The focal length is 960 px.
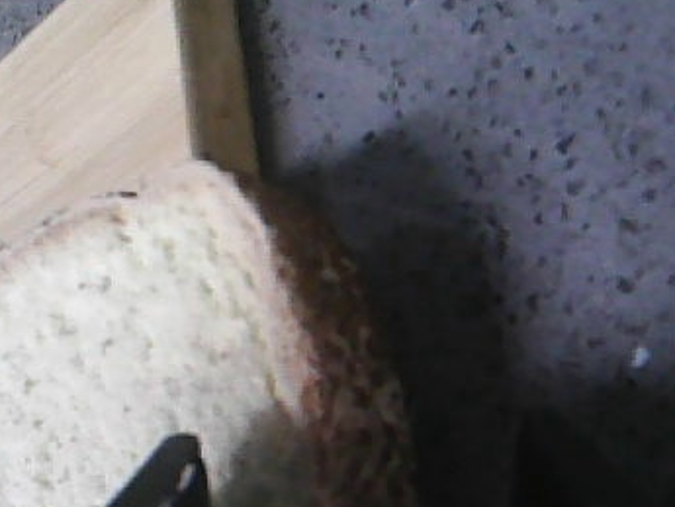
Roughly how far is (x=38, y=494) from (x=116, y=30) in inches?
3.78

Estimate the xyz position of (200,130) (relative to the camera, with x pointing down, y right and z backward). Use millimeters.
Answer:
(-23, -25, -179)

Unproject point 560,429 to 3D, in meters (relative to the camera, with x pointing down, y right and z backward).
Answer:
(0.020, 0.025, -0.109)

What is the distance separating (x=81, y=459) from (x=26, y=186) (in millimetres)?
87

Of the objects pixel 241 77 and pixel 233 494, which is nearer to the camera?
pixel 233 494

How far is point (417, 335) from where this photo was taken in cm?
15.3

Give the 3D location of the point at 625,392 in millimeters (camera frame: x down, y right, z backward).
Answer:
(18, 38, -127)

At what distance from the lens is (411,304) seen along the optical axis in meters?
0.155

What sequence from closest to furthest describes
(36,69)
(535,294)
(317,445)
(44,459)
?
(317,445)
(535,294)
(44,459)
(36,69)

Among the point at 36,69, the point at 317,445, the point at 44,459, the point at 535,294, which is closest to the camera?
the point at 317,445

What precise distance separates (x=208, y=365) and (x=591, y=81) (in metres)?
0.068

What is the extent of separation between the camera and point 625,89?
13.5 cm

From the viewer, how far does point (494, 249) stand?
14.6 cm

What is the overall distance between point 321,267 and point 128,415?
4.0cm

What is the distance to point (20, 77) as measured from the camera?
229 mm

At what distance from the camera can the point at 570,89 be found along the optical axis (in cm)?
14.1

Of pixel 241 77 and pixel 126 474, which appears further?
pixel 241 77

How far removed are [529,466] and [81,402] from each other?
0.265 ft

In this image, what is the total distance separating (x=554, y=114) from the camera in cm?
14.2

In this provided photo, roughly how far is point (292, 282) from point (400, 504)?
0.103 feet

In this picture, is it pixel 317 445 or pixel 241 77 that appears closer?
pixel 317 445

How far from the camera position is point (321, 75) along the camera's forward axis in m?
0.180

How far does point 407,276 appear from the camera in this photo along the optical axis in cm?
15.7
